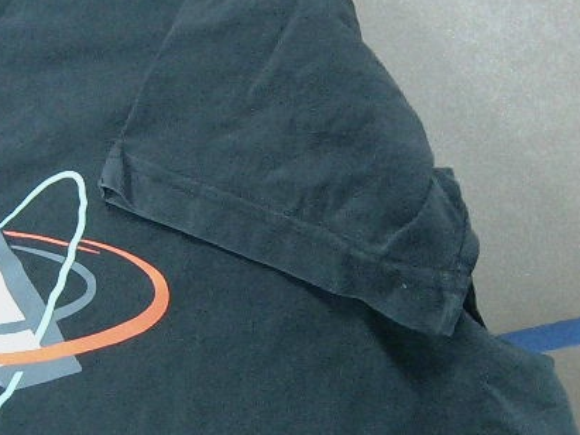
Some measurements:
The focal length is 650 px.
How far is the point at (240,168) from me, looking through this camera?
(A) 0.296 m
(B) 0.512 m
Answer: (A) 0.296 m
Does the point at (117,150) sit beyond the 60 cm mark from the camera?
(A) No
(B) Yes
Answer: (A) No
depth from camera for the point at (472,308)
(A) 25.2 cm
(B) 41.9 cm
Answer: (A) 25.2 cm
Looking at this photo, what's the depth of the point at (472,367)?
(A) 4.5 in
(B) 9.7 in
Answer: (B) 9.7 in
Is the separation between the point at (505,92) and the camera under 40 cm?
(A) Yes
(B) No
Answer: (A) Yes
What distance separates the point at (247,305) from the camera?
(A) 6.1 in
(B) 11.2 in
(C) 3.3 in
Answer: (B) 11.2 in
